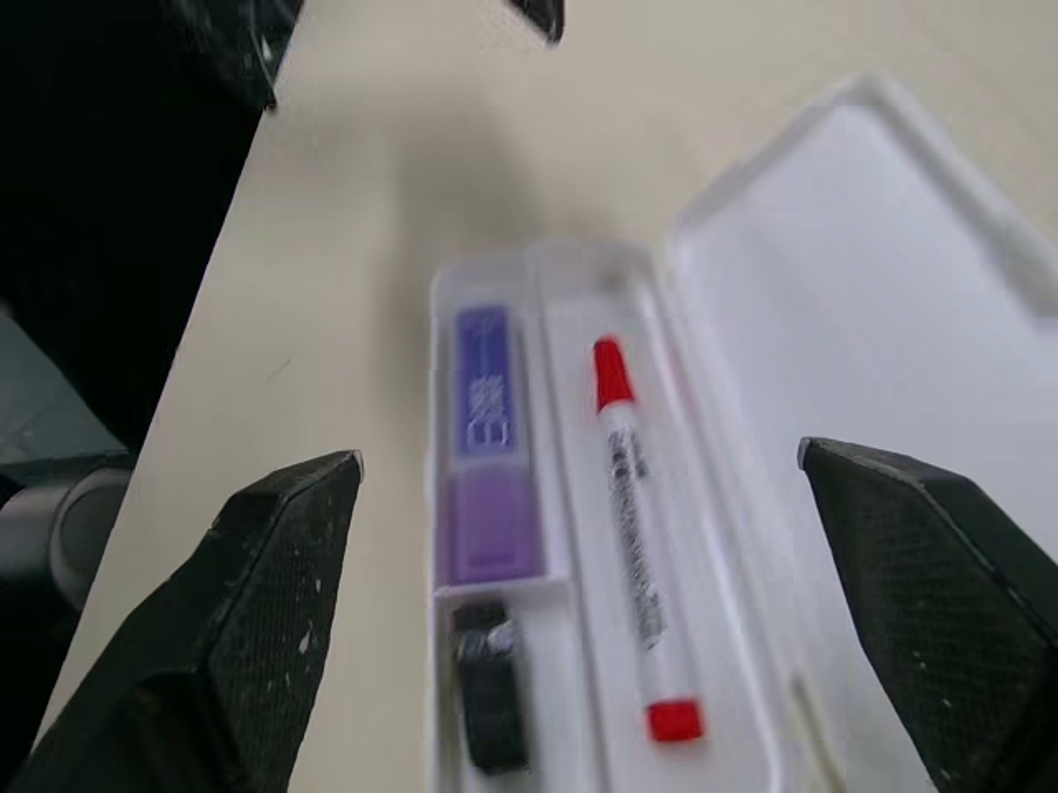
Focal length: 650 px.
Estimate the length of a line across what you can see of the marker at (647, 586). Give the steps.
True size: about 12.8 cm
Endpoints: (598, 342), (679, 740)
Apparent size = sqrt((679 - 598)^2 + (740 - 342)^2) = 406 px
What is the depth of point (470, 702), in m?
0.17
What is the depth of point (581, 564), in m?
0.20
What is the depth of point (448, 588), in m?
0.18
